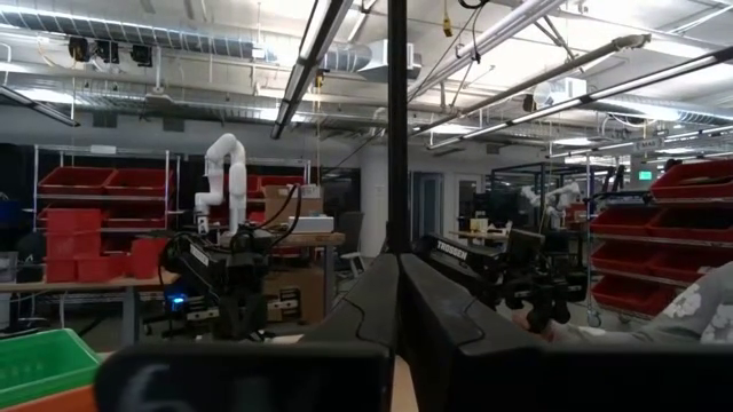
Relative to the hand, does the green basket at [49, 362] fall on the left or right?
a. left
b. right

a

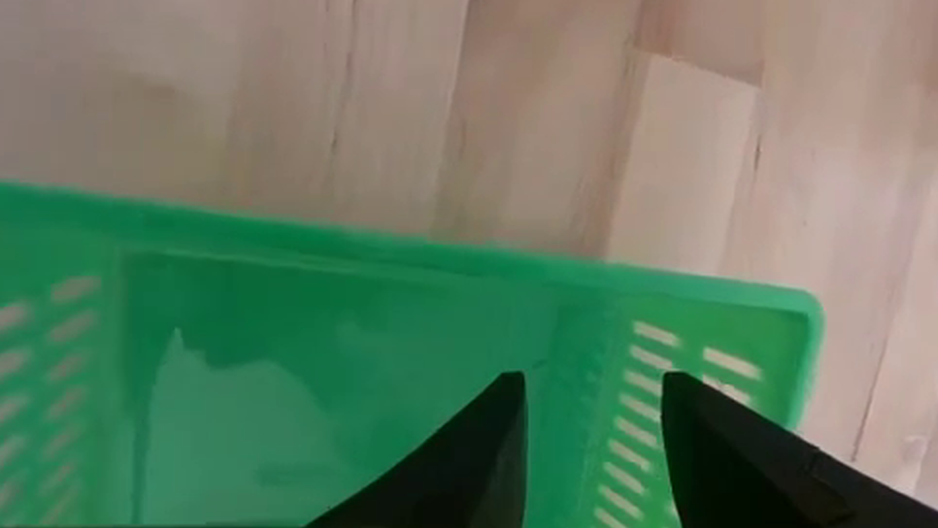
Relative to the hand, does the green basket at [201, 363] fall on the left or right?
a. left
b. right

a

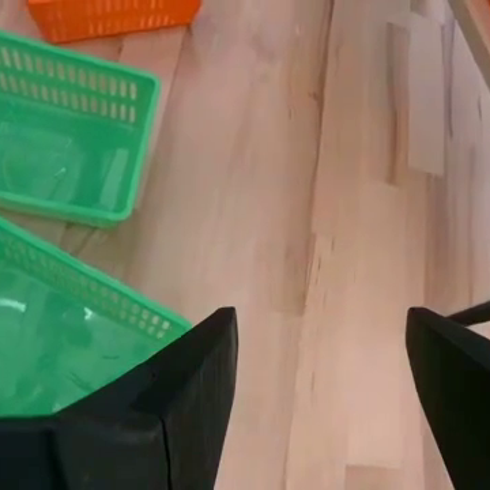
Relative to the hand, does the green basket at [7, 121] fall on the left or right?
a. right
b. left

b

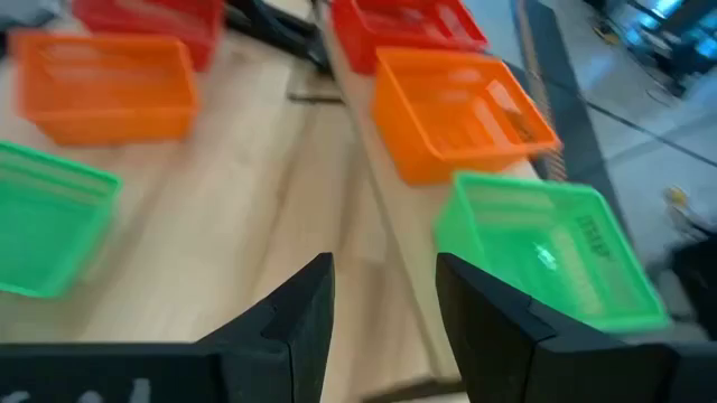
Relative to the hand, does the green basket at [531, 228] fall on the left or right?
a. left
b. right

b

